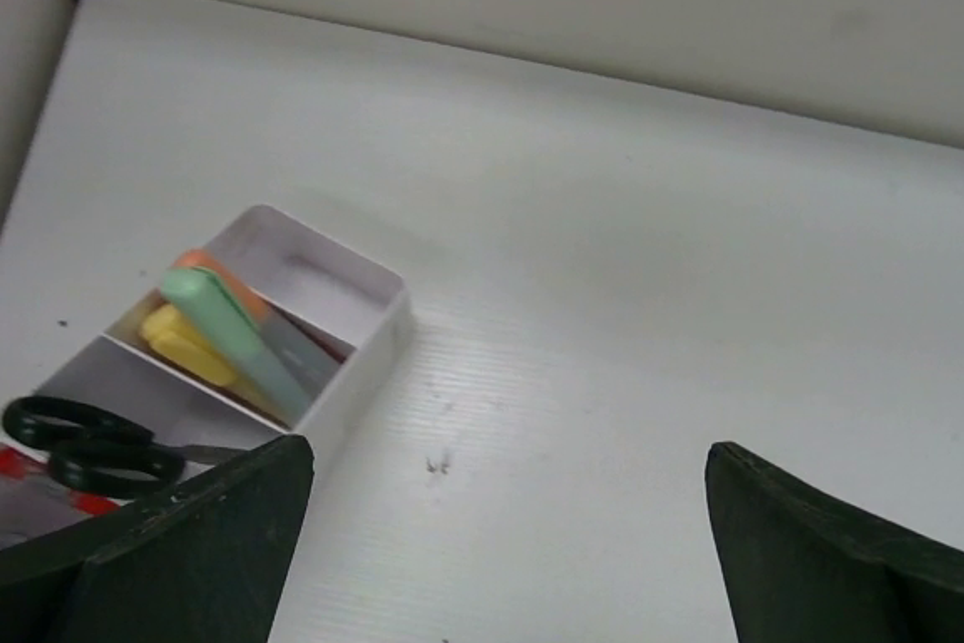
Input: If a person carried the green highlighter at (194, 292) to the white organiser at (347, 300), would they be moving it farther from the camera or closer to the camera?
Output: Farther.
Input: Which 3D move takes the white organiser at (347, 300) to the yellow highlighter at (164, 329), stated as camera left/right, up/down and forward/back distances? Roughly is fine.
Output: Left 53 mm / down 25 mm / back 108 mm.
Input: Considering only the image, should the green highlighter at (194, 292) be slid left or right to align with the gripper?
Output: Right.
